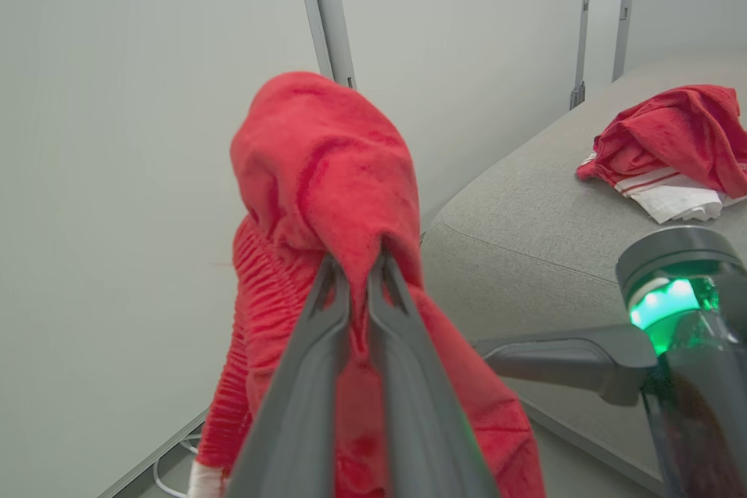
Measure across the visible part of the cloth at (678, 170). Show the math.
True size ≈ 14.3 cm
Edges: (639, 103), (706, 219)
Apparent size = √((706 − 639)² + (219 − 103)²) = 134 px
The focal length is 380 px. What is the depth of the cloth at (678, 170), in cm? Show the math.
Distance from the camera = focal length × true size ÷ apparent size = 380 × 14.3 ÷ 134 = 40.6 cm
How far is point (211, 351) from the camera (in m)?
0.636
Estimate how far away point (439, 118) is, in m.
0.905
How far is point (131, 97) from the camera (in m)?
0.464
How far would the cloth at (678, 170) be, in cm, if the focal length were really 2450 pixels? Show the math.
Distance from the camera = focal length × true size ÷ apparent size = 2450 × 14.3 ÷ 134 = 261.5 cm
